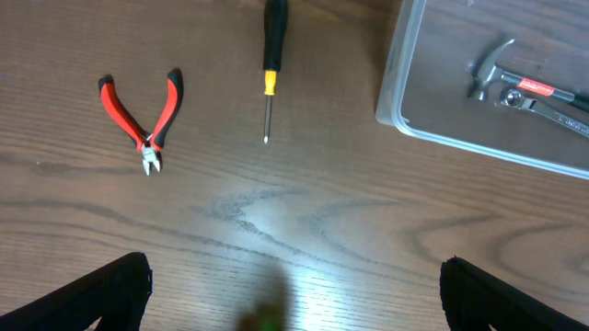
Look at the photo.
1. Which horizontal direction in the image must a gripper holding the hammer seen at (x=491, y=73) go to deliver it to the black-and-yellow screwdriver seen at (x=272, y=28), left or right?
left
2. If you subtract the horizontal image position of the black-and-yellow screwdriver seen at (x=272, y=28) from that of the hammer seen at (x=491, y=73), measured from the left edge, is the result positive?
yes
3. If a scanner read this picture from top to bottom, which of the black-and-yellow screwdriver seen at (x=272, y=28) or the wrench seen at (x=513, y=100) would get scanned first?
the black-and-yellow screwdriver
